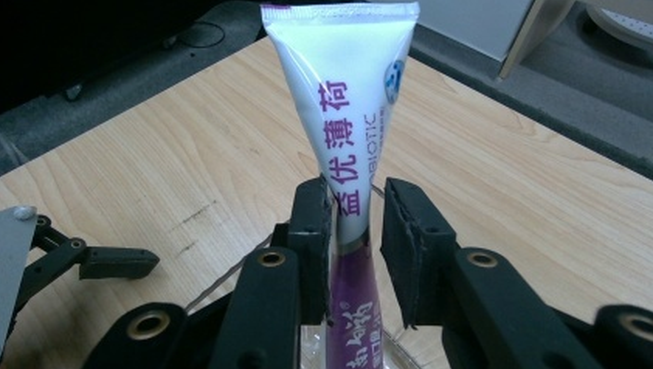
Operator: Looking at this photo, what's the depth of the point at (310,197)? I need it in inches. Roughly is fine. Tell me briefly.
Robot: The point at (310,197) has a depth from the camera of 3 in.
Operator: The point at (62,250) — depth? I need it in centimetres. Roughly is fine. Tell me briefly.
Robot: Measured from the camera, the point at (62,250) is 19 cm away.
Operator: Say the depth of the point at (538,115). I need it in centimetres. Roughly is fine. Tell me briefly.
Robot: The point at (538,115) has a depth from the camera of 117 cm.
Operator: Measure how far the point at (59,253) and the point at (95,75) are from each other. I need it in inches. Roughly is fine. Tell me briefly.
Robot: The straight-line distance between the point at (59,253) and the point at (95,75) is 51 in.
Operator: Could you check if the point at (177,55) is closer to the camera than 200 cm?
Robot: Yes.
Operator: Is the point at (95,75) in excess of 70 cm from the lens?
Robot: Yes.
